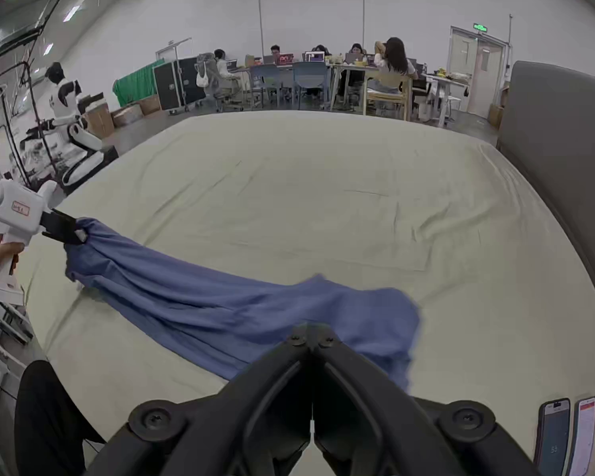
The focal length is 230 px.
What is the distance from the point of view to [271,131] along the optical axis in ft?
2.95

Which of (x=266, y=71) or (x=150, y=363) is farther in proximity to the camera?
(x=266, y=71)

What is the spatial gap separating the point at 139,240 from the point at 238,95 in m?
4.11

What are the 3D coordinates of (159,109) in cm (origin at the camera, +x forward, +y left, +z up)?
(580.4, 461.4, 415.2)

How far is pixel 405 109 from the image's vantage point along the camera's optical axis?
2.31m

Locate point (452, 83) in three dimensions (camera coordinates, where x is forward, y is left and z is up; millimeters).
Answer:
(1860, -1823, 1857)

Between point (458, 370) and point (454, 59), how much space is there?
251.64 inches

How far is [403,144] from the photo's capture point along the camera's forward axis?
0.76 metres

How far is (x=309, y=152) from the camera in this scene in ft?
2.32

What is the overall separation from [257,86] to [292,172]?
11.207 ft

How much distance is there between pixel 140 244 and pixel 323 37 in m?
6.03

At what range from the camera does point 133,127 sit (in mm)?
4585

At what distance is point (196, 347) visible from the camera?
0.897 feet

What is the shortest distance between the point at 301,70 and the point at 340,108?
105.2 cm

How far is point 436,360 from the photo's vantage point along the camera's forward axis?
0.24m

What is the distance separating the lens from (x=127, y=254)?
1.246 ft

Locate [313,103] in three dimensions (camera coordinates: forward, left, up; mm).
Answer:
(3767, -278, 2518)

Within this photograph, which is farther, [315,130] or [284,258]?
[315,130]

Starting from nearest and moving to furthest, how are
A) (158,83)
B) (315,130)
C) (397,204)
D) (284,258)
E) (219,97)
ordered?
(284,258) < (397,204) < (315,130) < (219,97) < (158,83)

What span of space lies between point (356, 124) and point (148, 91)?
866.9cm

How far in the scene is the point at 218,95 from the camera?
3.25m

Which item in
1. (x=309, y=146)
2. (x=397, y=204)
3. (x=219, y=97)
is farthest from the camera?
(x=219, y=97)

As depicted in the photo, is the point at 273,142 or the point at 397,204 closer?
the point at 397,204
